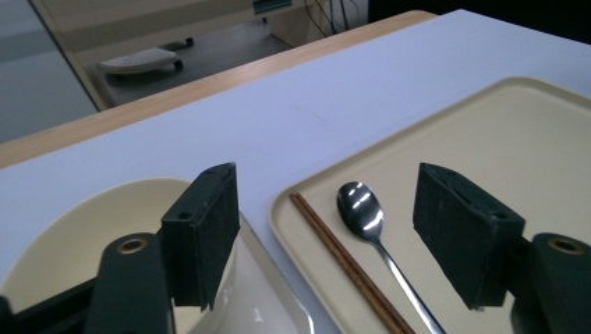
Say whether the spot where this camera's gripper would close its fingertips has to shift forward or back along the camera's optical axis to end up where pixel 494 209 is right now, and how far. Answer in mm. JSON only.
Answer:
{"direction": "back", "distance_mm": 42}

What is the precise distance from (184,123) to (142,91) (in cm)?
146.9

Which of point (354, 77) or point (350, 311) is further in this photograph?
point (354, 77)

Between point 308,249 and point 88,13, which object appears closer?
point 308,249

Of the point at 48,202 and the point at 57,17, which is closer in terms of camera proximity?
the point at 48,202

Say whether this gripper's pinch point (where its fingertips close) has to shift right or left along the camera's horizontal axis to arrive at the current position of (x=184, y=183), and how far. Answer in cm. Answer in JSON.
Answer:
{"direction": "left", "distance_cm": 8.4}

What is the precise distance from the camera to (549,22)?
2.736ft

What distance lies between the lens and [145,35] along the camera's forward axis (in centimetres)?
123.0

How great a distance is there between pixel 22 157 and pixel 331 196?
14.91 inches

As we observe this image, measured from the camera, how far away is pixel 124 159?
12.76 inches

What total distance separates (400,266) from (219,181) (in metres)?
0.178

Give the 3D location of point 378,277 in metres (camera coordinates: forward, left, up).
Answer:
(0.215, -0.059, -0.079)

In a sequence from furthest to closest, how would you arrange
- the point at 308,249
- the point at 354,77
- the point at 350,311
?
the point at 354,77 → the point at 308,249 → the point at 350,311

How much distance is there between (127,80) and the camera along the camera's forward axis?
1.704 meters

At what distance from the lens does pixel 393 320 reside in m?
0.188

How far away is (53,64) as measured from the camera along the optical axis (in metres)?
1.090

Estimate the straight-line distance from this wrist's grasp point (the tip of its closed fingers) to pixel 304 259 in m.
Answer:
0.129

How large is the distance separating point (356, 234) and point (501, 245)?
0.573 ft

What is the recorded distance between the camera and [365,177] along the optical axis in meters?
0.285

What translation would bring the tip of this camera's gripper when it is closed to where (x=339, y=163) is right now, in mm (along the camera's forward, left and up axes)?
(173, -31, 11)

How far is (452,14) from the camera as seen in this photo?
573 mm

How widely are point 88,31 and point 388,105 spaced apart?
4.042 feet

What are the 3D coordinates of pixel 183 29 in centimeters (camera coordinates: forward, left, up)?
(129.6, 48.6, 59.2)

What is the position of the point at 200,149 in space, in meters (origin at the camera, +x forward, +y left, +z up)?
(0.329, 0.105, 0.019)

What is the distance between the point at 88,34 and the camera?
44.04 inches

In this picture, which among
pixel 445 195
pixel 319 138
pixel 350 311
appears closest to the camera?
pixel 445 195

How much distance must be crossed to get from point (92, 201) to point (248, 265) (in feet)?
0.373
